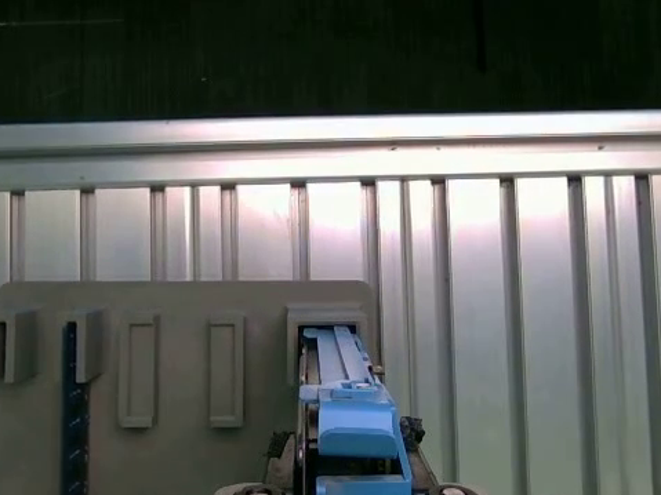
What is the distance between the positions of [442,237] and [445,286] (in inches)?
1.08

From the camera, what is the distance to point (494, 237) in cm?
31.4

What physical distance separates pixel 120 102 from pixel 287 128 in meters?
0.884

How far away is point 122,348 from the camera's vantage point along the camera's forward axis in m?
0.284

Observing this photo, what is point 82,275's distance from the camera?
0.983 feet

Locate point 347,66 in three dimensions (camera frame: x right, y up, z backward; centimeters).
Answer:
(3.3, 36.4, -109.0)

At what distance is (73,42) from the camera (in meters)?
1.059

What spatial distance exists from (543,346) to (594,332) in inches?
1.20

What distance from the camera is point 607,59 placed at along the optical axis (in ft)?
3.714

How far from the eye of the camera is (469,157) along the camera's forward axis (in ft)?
1.026

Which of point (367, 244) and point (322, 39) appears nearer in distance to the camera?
point (367, 244)

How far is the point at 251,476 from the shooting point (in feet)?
0.967

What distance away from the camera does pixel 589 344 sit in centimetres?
31.7

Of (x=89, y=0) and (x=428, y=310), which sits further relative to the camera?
(x=89, y=0)

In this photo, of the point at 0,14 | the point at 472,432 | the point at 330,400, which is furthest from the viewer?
the point at 0,14

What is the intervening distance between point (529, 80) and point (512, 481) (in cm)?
98.0

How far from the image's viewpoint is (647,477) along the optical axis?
31.8 centimetres

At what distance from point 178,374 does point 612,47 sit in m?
1.177

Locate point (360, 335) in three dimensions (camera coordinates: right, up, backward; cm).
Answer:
(1.5, -4.3, -27.3)

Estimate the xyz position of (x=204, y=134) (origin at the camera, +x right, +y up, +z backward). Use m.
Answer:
(-0.070, 0.063, -0.301)

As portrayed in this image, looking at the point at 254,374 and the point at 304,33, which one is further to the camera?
the point at 304,33

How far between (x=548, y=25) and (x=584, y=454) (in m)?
1.037

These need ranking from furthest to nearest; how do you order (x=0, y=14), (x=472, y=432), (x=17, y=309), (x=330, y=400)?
1. (x=0, y=14)
2. (x=472, y=432)
3. (x=17, y=309)
4. (x=330, y=400)
